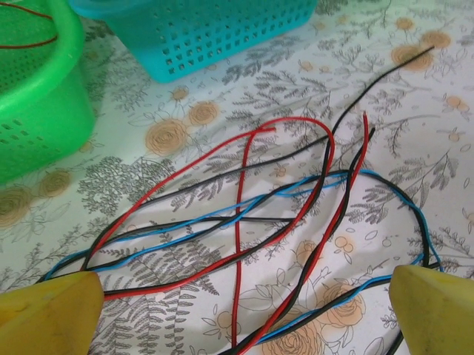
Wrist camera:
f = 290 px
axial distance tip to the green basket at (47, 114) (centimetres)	13.5
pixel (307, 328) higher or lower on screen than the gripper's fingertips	lower
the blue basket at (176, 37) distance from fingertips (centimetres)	22.3
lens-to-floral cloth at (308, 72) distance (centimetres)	29.5
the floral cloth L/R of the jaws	right
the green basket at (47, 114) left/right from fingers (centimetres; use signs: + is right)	-14.1
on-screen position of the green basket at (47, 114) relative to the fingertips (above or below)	above
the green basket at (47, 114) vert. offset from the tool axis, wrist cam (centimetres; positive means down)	-2.3
